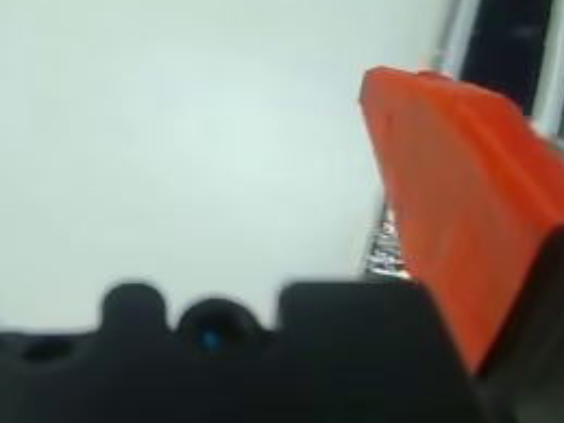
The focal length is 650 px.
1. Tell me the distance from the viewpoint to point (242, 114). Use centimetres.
~32.6 cm
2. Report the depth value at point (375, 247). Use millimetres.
~272 mm
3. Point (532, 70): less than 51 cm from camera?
Yep
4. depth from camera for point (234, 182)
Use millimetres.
~309 mm
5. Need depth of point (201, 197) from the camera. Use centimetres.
~30.9 cm
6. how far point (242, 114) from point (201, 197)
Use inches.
~1.9 in
